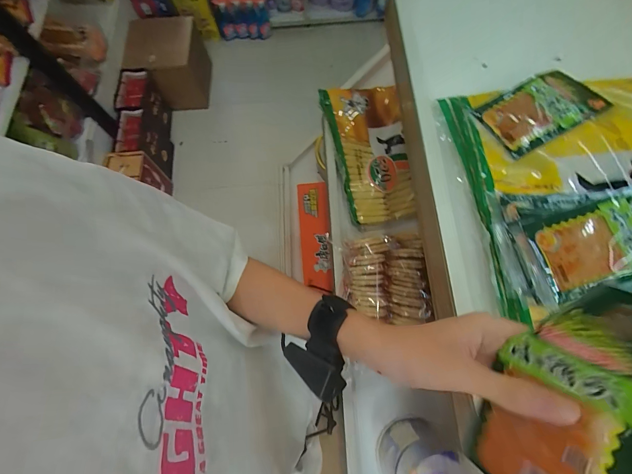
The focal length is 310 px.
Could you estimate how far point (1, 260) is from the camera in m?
0.158

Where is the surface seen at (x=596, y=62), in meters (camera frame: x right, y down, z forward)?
(0.447, -0.279, 0.489)

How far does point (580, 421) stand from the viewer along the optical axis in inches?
7.30

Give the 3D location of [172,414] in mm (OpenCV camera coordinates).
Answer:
(-112, 138, 239)

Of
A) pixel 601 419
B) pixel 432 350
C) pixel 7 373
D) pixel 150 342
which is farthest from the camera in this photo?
pixel 432 350

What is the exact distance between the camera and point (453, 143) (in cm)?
42.9

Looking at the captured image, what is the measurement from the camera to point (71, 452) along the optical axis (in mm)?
167

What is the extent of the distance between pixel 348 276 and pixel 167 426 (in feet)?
1.483

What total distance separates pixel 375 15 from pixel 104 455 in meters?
2.475

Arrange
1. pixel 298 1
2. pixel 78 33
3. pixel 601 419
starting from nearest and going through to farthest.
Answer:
pixel 601 419 → pixel 78 33 → pixel 298 1

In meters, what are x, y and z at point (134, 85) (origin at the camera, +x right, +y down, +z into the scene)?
(-1.070, -0.894, 1.811)

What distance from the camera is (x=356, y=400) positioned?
644 mm

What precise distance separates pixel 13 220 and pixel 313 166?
3.668 ft

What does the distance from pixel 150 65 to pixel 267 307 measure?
2.203 metres

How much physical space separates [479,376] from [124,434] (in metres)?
0.245

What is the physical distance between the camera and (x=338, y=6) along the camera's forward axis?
2047 millimetres

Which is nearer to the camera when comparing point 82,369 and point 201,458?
point 82,369

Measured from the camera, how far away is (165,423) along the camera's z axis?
0.755ft

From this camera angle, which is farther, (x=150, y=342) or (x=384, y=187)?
(x=384, y=187)

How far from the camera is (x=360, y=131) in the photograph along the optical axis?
0.744 m

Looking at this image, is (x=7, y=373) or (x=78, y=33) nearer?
(x=7, y=373)

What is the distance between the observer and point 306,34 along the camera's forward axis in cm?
229.7

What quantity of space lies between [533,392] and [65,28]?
237.3 cm
